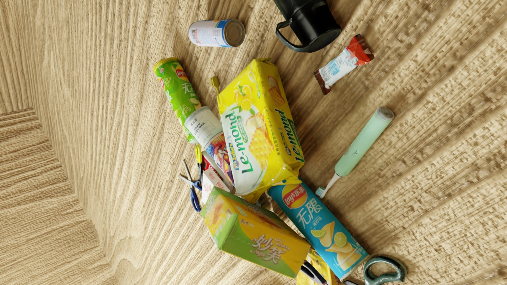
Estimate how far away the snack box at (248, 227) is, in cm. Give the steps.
Opposite edges: (201, 210), (305, 258)
Real size across the line of sight ≈ 22.4 cm
Size in pixels = √((305 - 201)² + (258 - 210)²) = 115 px
Focal length ≈ 360 px
Distance from the camera = focal length × real size / size in pixels = 360 × 22.4 / 115 = 70.1 cm
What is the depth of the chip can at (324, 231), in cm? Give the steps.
Opposite edges: (278, 185), (354, 270)
Real size across the line of sight ≈ 21.1 cm
Size in pixels = √((354 - 278)² + (270 - 185)²) = 114 px
Distance from the camera = focal length × real size / size in pixels = 360 × 21.1 / 114 = 66.6 cm
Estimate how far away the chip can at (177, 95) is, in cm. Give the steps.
Opposite edges: (157, 61), (197, 143)
Real size across the line of sight ≈ 22.8 cm
Size in pixels = √((197 - 157)² + (143 - 61)²) = 91 px
Distance from the camera = focal length × real size / size in pixels = 360 × 22.8 / 91 = 90.2 cm
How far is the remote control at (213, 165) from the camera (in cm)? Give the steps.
Opposite edges: (201, 152), (234, 191)
Real size across the line of sight ≈ 13.6 cm
Size in pixels = √((234 - 201)² + (191 - 152)²) = 51 px
Distance from the camera = focal length × real size / size in pixels = 360 × 13.6 / 51 = 96.0 cm
